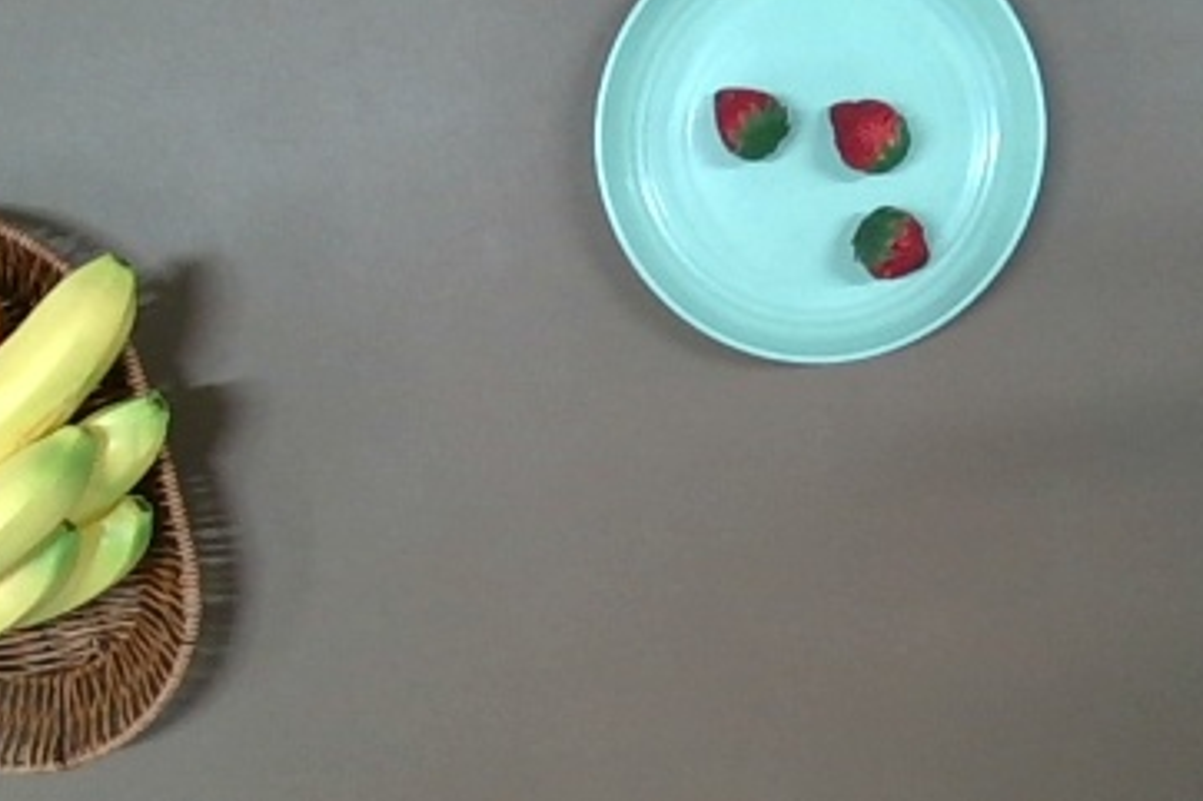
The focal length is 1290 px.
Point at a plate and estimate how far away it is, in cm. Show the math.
Position in the image: (696, 250)
Edge pixels: (596, 134), (1045, 134)
Span in pixels = 1045 - 596 = 449 px
True span ≈ 19.8 cm
Distance from the camera = focal length × true span / span in pixels = 1290 × 19.8 / 449 = 56.9 cm
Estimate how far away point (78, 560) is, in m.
0.58
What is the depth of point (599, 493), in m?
0.63
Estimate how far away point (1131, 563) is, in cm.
62.8
